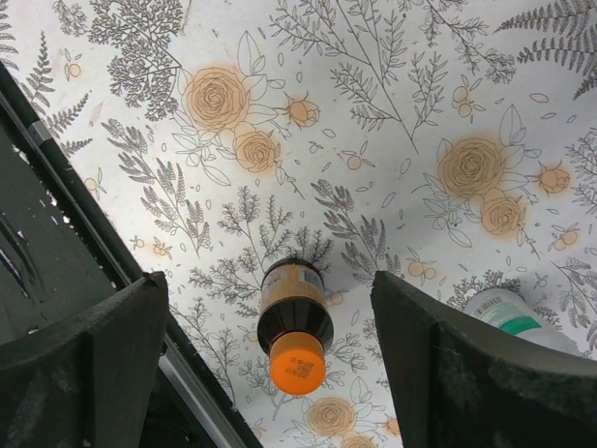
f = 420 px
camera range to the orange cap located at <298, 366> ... 21.0 centimetres
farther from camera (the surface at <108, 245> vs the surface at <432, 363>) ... the surface at <108, 245>
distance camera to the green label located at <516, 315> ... 27.2 centimetres
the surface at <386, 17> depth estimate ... 25.3 centimetres
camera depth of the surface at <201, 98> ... 26.2 centimetres
